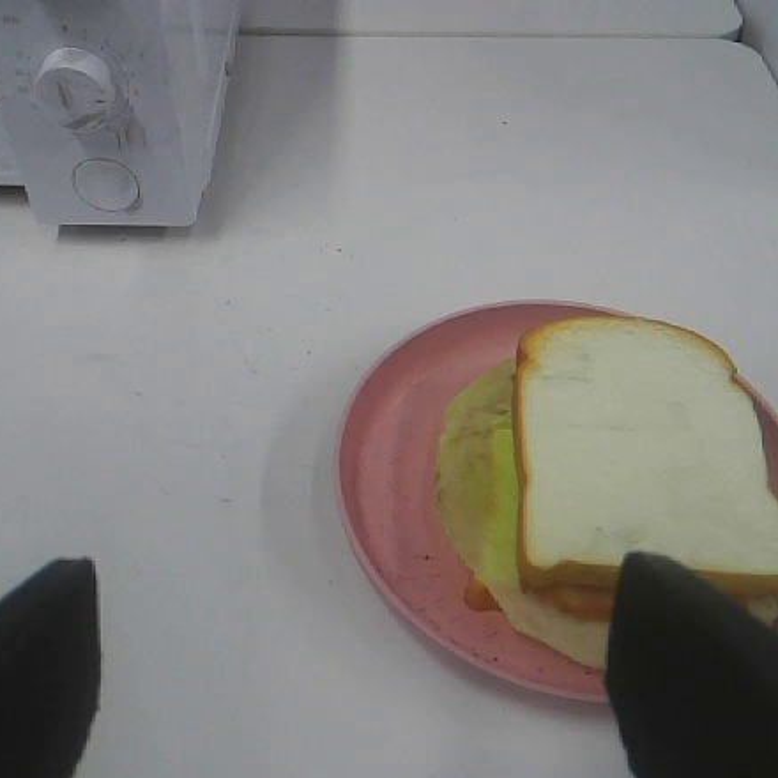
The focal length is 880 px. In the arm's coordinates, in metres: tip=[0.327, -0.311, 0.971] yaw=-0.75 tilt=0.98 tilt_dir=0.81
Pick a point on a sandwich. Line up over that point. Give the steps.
Sandwich: pixel (639, 460)
Spot straight below the gripper: below the image
Offset right in the image: about 0.126 m
Offset up in the image: about 0.145 m
Image right, in the arm's axes = (cos(yaw), sin(yaw)) = (cos(-0.75), sin(-0.75)) = (0.732, -0.682)
Image up, in the arm's axes = (-sin(yaw), cos(yaw)) = (0.682, 0.732)
Move = offset right * image right + offset up * image up = 0.126 * (0.732, -0.682) + 0.145 * (0.682, 0.732) = (0.191, 0.020) m
New position = tip + move = (0.327, -0.311) + (0.191, 0.020) = (0.518, -0.291) m
Length of the move = sqrt(0.191^2 + 0.020^2) = 0.192 m
Lined up before the move (within 0.02 m)? 0.192 >= 0.02, so no
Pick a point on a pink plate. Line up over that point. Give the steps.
Pink plate: pixel (391, 460)
Spot straight below the gripper: below the image
Offset right in the image: about 0.027 m
Offset up in the image: about 0.174 m
Image right, in the arm's axes = (cos(yaw), sin(yaw)) = (cos(-0.75), sin(-0.75)) = (0.732, -0.682)
Image up, in the arm's axes = (-sin(yaw), cos(yaw)) = (0.682, 0.732)
Move = offset right * image right + offset up * image up = 0.027 * (0.732, -0.682) + 0.174 * (0.682, 0.732) = (0.138, 0.109) m
New position = tip + move = (0.327, -0.311) + (0.138, 0.109) = (0.465, -0.202) m
Length of the move = sqrt(0.138^2 + 0.109^2) = 0.176 m
Lined up before the move (within 0.02 m)? 0.176 >= 0.02, so no
